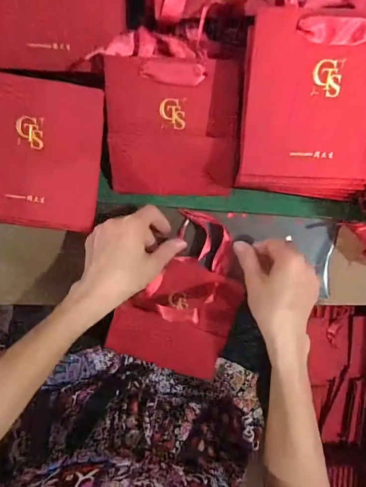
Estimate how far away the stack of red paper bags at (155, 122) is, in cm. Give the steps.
Edges: (164, 33), (164, 195)
Physical size: about 17.7 cm
Size in the image = 195 - 33 = 162 px
Focal length: about 370 px
Depth = focal length * physical size / size in the image = 370 * 17.7 / 162 = 40.4 cm
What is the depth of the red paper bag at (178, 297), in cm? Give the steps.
Edges: (212, 216), (152, 363)
Physical size: about 19.1 cm
Size in the image = sqrt((212 - 152)^2 + (363 - 216)^2) = 159 px
Depth = focal length * physical size / size in the image = 370 * 19.1 / 159 = 44.4 cm
